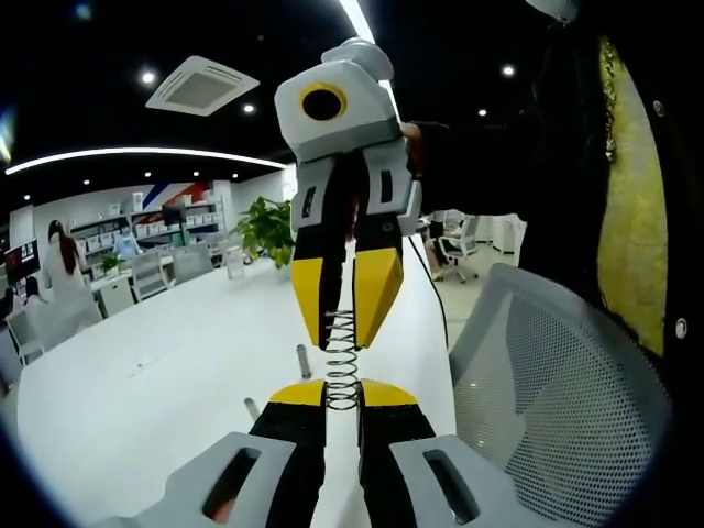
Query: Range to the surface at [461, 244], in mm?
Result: approx. 2775 mm
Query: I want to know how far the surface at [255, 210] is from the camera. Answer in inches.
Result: approx. 32.8 in
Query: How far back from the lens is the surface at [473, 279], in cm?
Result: approx. 303.6 cm
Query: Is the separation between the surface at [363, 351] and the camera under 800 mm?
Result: yes
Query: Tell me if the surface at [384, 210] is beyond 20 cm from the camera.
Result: no
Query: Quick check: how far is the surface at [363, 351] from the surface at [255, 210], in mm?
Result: approx. 697 mm
